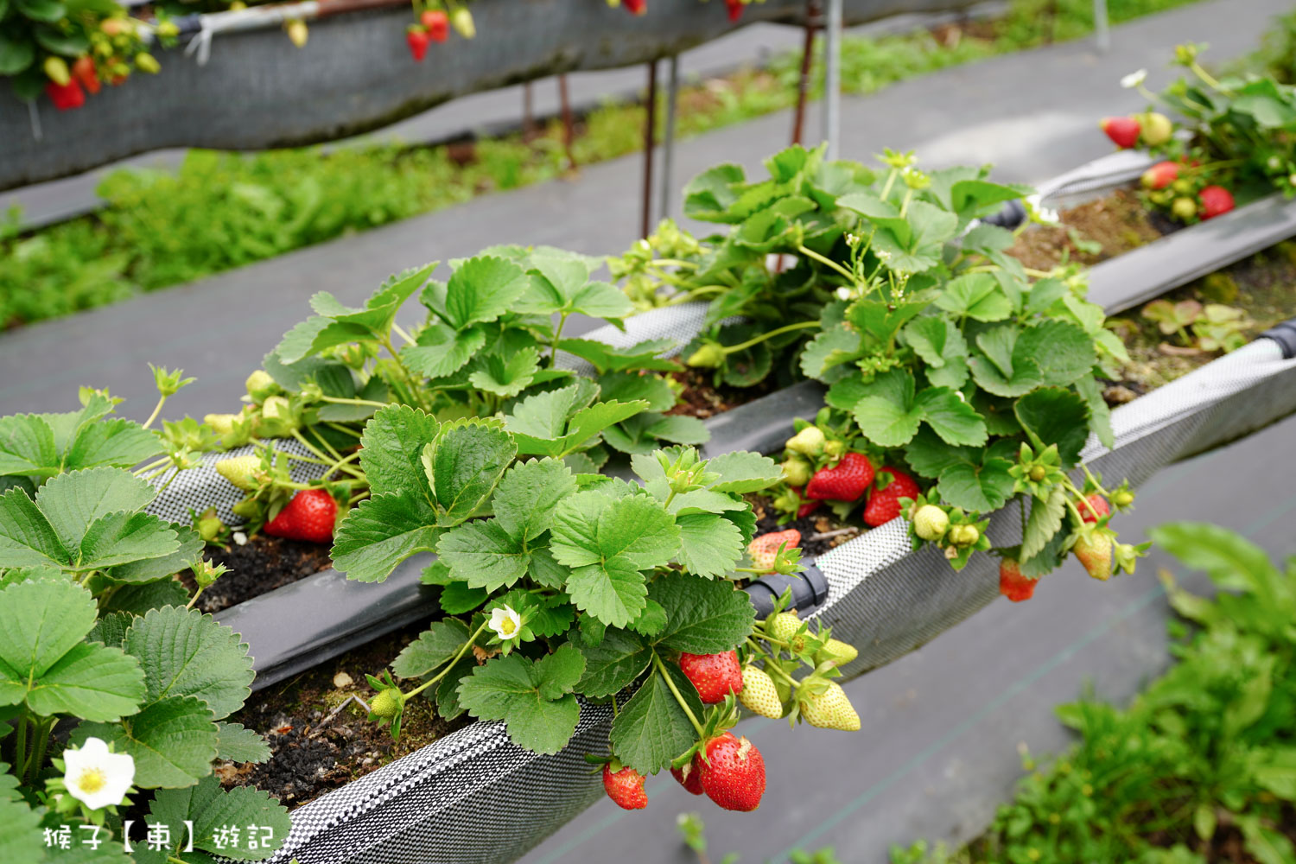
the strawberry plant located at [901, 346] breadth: 29.5 centimeters.
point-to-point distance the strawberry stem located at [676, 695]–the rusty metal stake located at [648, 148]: 127.4 centimeters.
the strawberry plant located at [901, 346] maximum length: 42.5 centimeters.
